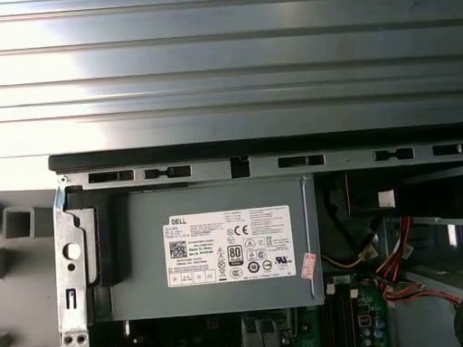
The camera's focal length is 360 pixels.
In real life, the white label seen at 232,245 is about 8 cm long.
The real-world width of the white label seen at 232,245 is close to 4 cm.
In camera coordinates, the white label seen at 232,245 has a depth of 22 cm.
